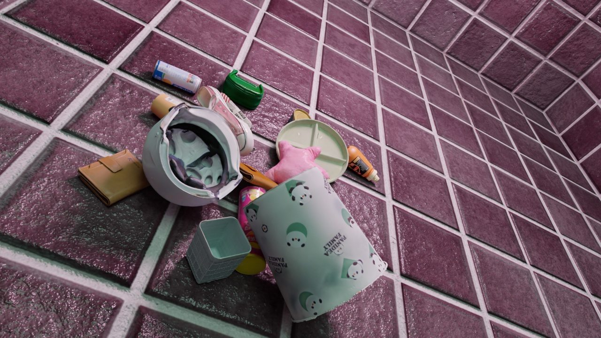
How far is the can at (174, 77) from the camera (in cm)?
126.9
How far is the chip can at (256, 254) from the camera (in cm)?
99.8
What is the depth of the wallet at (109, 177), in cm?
94.4
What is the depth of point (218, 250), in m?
0.836
